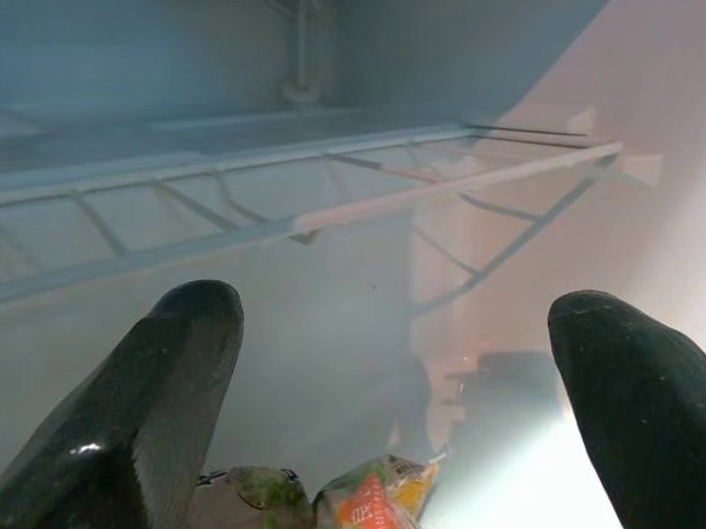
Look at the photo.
### Tell me the distance from the viewpoint to the packet @ x=372, y=510.
198 mm

### Guess how far the spot at pixel x=562, y=141 is from the lens.
273 mm

### The spot at pixel x=649, y=366 closer than the spot at pixel x=464, y=367?
yes

### If you measured straight from the packet @ x=372, y=510 to the spot at pixel x=649, y=366 with a ruler, what would you get?
156 mm

### How far from the spot at pixel x=62, y=172 is the spot at pixel x=155, y=176?
35 mm

### How much distance separates the camera from the spot at pixel x=603, y=255?
281 mm

### I need the actual distance from the spot at pixel x=322, y=63 to the spot at pixel x=464, y=367, not the on-screen one.
269 mm

